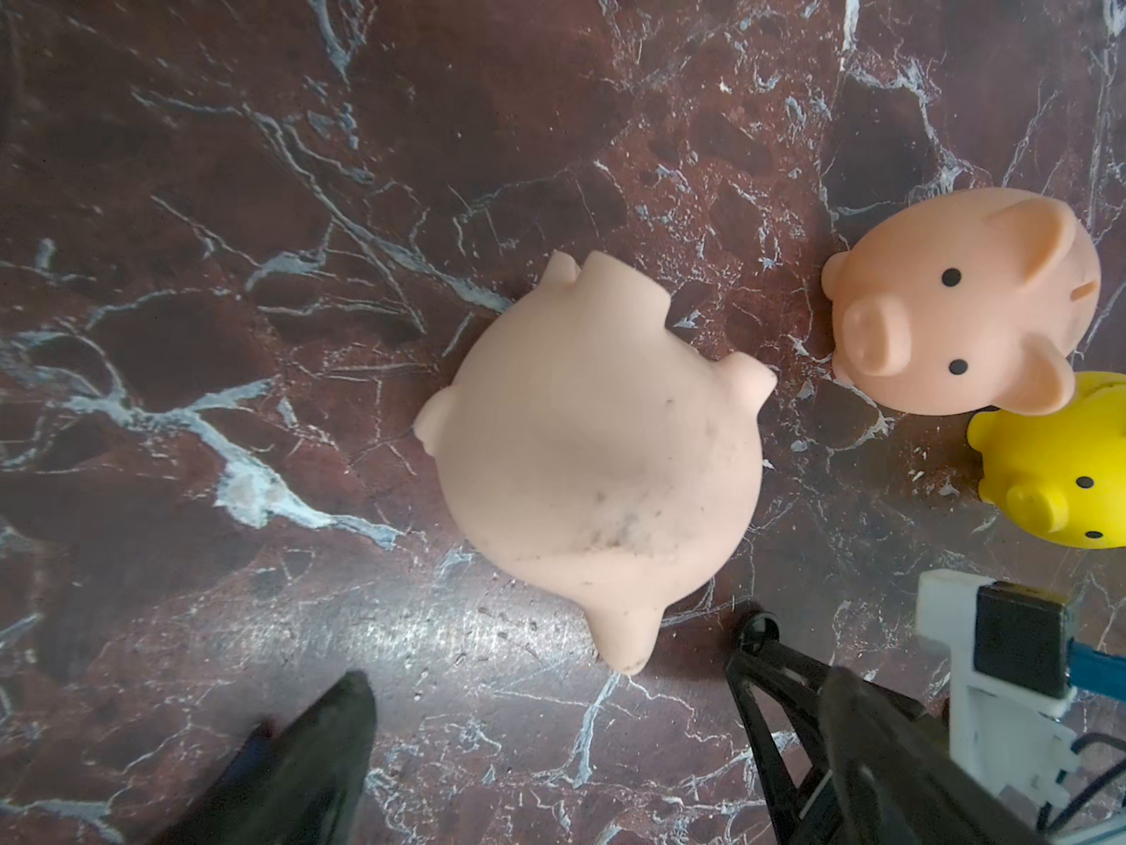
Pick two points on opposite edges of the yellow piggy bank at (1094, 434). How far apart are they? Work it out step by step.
Real span ≈ 10.7 cm
Opposite edges: (1074, 547), (1106, 373)
Span in pixels = √((1106 − 1074)² + (547 − 373)²) = 177 px
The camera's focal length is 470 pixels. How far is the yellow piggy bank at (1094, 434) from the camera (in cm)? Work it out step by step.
Depth = focal length × real span ÷ span in pixels = 470 × 10.7 ÷ 177 = 28.4 cm
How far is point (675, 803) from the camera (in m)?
0.28
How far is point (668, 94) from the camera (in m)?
0.23
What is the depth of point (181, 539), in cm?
17.1
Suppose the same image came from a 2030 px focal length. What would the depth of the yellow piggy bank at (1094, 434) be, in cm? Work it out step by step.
Depth = focal length × real span ÷ span in pixels = 2030 × 10.7 ÷ 177 = 122.7 cm
